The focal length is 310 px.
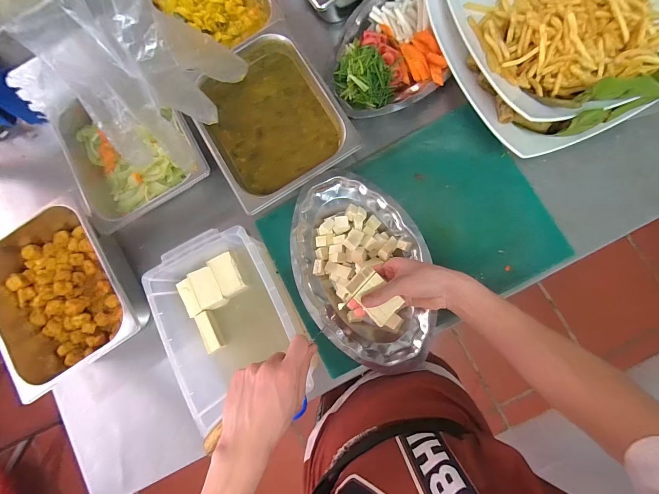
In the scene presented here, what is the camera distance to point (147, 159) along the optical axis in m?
0.380

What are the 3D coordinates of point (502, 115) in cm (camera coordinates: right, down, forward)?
(30.5, -23.2, 54.7)

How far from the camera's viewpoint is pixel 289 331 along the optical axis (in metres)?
0.535

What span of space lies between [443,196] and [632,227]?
36.9 cm

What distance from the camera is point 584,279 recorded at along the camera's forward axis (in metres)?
1.730

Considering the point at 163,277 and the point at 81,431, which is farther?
the point at 81,431

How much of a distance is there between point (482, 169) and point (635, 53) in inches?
11.15

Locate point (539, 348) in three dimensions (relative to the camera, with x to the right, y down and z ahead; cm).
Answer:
(24.8, 12.0, 36.5)

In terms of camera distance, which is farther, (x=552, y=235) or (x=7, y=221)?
(x=7, y=221)

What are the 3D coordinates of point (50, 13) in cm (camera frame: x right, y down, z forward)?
(-23.1, -19.3, 25.7)

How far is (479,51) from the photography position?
52.4 centimetres

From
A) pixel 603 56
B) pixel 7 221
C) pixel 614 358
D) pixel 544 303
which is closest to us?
pixel 603 56

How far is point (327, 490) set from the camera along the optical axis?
1.301 ft

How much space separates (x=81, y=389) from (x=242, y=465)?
0.634 m

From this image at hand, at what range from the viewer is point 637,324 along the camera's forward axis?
1574mm

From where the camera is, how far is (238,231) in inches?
21.82

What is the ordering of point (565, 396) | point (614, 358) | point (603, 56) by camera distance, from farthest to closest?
point (614, 358) → point (603, 56) → point (565, 396)

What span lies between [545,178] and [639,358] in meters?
1.662

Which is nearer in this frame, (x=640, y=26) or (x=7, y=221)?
(x=640, y=26)

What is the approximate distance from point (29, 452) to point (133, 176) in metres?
2.117

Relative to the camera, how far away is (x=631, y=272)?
156.3 centimetres

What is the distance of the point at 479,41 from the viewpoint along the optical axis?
53.5 centimetres

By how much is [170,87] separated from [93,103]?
2.92 inches
